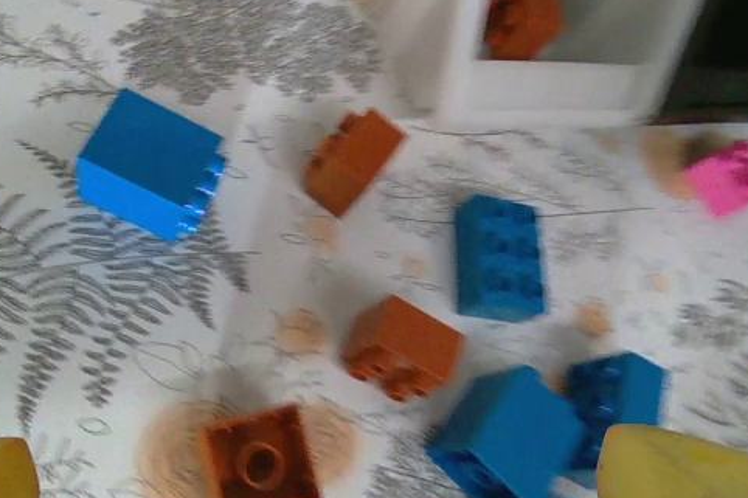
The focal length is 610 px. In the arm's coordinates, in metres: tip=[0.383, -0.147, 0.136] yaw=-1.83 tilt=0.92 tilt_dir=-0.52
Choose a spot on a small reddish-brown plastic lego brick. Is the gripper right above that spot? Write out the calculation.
Small reddish-brown plastic lego brick: at (256, 453)
Where the gripper would land: (210, 488)
Gap right in the image ~ 0.014 m
Gap up in the image ~ 0.010 m
Image right, in the arm's axes = (cos(yaw), sin(yaw)) = (cos(-1.83), sin(-1.83)) = (-0.256, -0.967)
Image up, in the arm's axes = (-sin(yaw), cos(yaw)) = (0.967, -0.256)
Move = gap right * image right + gap up * image up = 0.014 * (-0.256, -0.967) + 0.010 * (0.967, -0.256) = (0.006, -0.016) m
New position = tip + move = (0.383, -0.147) + (0.006, -0.016) = (0.389, -0.163) m
Length of the move = sqrt(0.006**2 + (-0.016)**2) = 0.017 m
Lined up (within 0.02 m)? 0.017 < 0.02, so yes
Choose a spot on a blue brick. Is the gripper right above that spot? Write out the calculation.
Blue brick: at (149, 169)
Where the gripper would land: (210, 488)
Gap right in the image ~ -0.027 m
Gap up in the image ~ 0.095 m
Image right, in the arm's axes = (cos(yaw), sin(yaw)) = (cos(-1.83), sin(-1.83)) = (-0.256, -0.967)
Image up, in the arm's axes = (-sin(yaw), cos(yaw)) = (0.967, -0.256)
Move = gap right * image right + gap up * image up = -0.027 * (-0.256, -0.967) + 0.095 * (0.967, -0.256) = (0.099, 0.002) m
New position = tip + move = (0.383, -0.147) + (0.099, 0.002) = (0.482, -0.145) m
Length of the move = sqrt(0.099**2 + 0.002**2) = 0.099 m
Lined up (within 0.02 m)? 0.099 >= 0.02, so no
